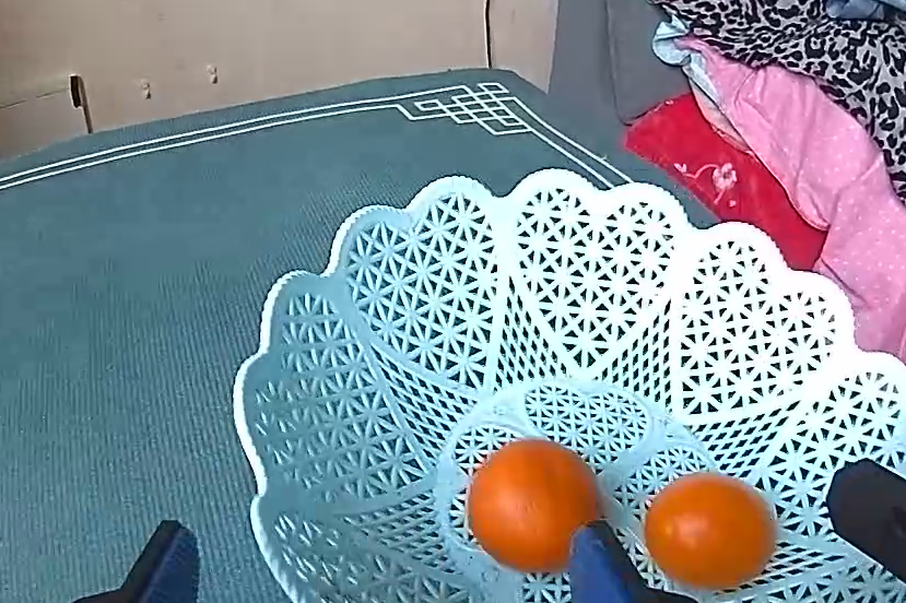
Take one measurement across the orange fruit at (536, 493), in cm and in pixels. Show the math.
True size: about 3.6 cm
Opposite edges: (492, 557), (567, 450)
Apparent size = sqrt((567 - 492)^2 + (557 - 450)^2) = 131 px
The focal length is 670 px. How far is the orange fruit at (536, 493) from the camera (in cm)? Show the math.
Depth = focal length * true size / apparent size = 670 * 3.6 / 131 = 18.4 cm
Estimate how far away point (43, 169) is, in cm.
36.5
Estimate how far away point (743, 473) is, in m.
0.214
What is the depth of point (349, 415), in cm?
20.8
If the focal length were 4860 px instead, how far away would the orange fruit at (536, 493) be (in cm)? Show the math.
Depth = focal length * true size / apparent size = 4860 * 3.6 / 131 = 133.6 cm
